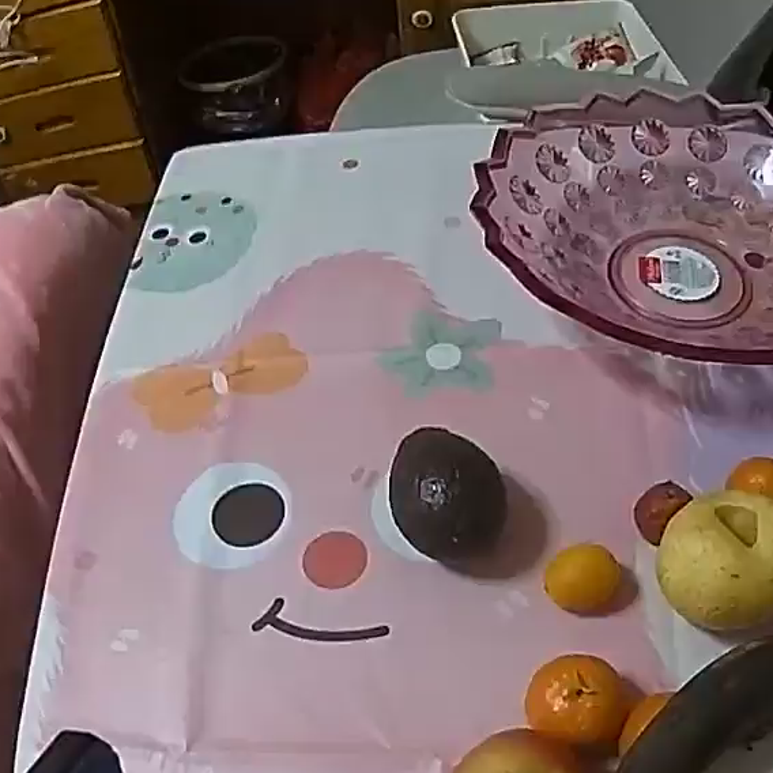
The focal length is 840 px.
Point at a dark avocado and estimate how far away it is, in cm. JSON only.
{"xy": [448, 491], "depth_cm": 39.5}
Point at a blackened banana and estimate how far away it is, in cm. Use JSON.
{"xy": [696, 750], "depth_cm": 31.6}
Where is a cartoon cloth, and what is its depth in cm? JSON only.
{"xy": [332, 671], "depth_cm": 40.0}
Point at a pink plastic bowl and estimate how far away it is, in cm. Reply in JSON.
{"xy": [689, 233], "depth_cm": 56.1}
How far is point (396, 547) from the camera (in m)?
0.44
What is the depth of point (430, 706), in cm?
38.9
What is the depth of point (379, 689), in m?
0.39
